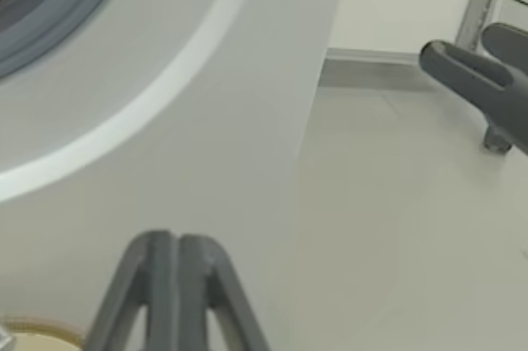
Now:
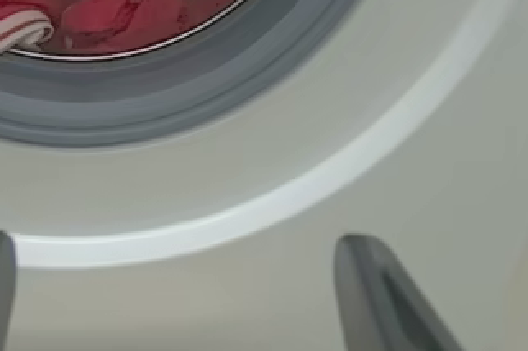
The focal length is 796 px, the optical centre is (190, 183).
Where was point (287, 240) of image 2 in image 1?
[64, 198]
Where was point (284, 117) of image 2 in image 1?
[60, 83]
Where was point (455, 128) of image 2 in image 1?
[211, 95]
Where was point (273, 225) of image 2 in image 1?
[54, 181]
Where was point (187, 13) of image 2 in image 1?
out of view
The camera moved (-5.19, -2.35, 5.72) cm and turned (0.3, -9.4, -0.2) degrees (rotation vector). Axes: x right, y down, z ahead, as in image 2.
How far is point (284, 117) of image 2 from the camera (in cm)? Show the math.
Match in image 1: (60, 83)
Lens distortion: small
Corrected for the turn = (60, 83) rotated by (-0.3, 9.4, 0.2) degrees = (192, 88)
Shift in x = 192 - 284 = -92 px
Pixels from centre = 192 - 190 = 2 px
Depth = (focal length * move right - pixels from centre * move ahead) / shift = (796 * (-5.19) - 2 * 5.72) / (-92) = (-4131.24 - 11.44) / (-92) = -4142.68 / (-92) = 45.0 cm
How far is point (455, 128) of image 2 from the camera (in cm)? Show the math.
Match in image 1: (211, 95)
Lens distortion: small
Corrected for the turn = (211, 95) rotated by (-0.3, 9.4, 0.2) degrees = (344, 98)
Shift in x = 344 - 455 = -111 px
Pixels from centre = 344 - 190 = 154 px
Depth = (focal length * move right - pixels from centre * move ahead) / shift = (796 * (-5.19) - 154 * 5.72) / (-111) = (-4131.24 - 880.88) / (-111) = -5012.12 / (-111) = 45.2 cm
